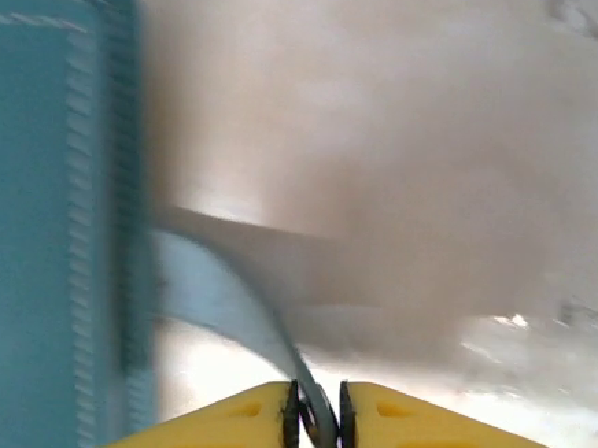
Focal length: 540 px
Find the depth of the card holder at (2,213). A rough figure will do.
96 mm
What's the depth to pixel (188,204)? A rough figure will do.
107 mm
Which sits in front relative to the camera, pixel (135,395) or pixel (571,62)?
Pixel (571,62)
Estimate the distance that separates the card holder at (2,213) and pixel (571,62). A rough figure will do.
101 mm
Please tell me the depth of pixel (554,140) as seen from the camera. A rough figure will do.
91 mm
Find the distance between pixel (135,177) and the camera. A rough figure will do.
101 mm
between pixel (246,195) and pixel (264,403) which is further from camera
Pixel (246,195)
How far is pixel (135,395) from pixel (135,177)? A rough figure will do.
46 mm
